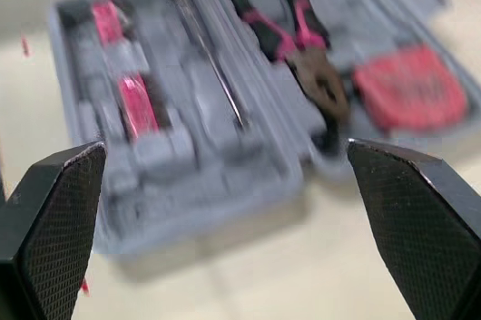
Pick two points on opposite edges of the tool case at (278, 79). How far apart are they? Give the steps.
Real span: about 24.6 cm
Edges: (70, 134), (435, 38)
Apparent span = sqrt((435 - 70)^2 + (134 - 38)^2) = 377 px
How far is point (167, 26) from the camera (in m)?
0.27
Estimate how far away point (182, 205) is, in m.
0.19
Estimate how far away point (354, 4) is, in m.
0.27
